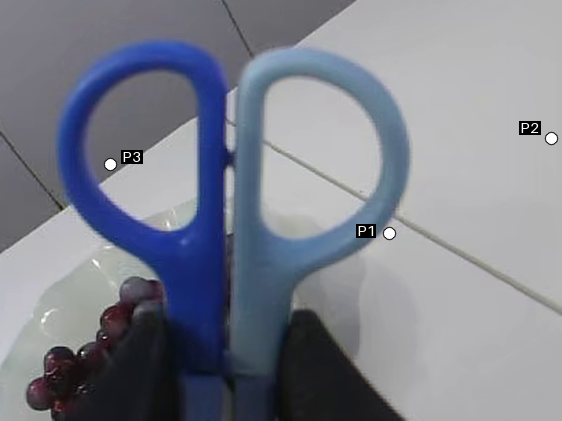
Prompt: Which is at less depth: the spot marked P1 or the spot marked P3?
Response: spot marked P1

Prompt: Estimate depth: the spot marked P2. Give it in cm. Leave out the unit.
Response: 47.9

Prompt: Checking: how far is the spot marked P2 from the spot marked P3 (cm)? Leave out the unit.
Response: 77.3

